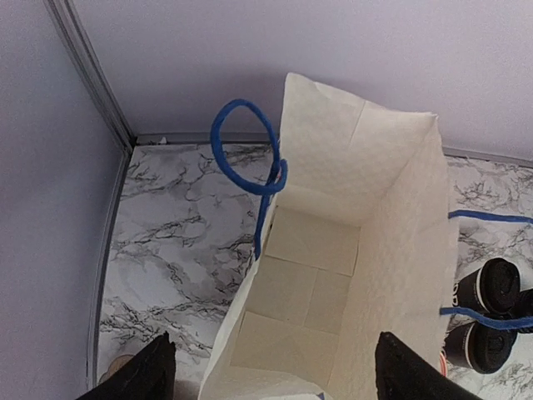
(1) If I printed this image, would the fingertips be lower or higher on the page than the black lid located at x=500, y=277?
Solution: lower
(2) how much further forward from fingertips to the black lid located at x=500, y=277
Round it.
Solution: 7 inches
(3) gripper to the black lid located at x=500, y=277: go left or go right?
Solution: right
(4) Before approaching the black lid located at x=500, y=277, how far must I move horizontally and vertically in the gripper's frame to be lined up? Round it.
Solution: right 13 inches, down 6 inches
